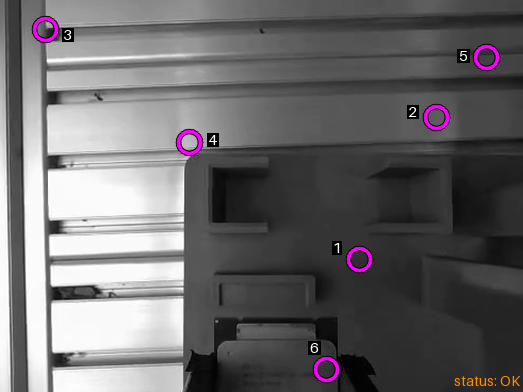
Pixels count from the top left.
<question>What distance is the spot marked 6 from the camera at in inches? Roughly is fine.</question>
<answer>6 inches</answer>
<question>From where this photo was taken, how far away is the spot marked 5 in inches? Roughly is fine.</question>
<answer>11 inches</answer>
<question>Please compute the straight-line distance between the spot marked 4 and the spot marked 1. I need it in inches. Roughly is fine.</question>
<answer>5 inches</answer>
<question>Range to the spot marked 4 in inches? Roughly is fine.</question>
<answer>10 inches</answer>
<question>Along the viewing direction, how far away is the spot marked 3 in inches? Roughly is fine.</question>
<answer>10 inches</answer>
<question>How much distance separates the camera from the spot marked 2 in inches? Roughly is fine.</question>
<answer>10 inches</answer>
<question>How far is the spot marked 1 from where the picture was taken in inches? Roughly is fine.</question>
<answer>10 inches</answer>
